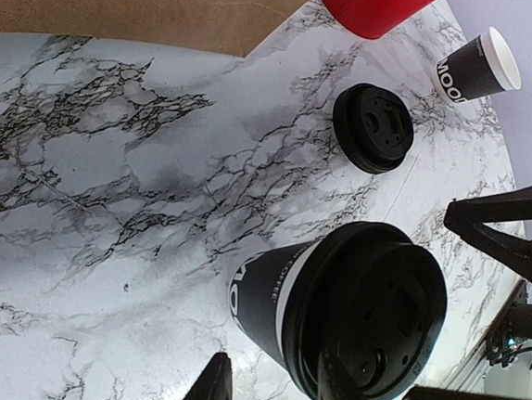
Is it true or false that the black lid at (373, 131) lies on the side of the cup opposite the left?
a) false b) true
a
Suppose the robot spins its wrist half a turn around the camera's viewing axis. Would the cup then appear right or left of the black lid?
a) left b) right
a
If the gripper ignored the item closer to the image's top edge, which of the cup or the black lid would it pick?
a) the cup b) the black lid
b
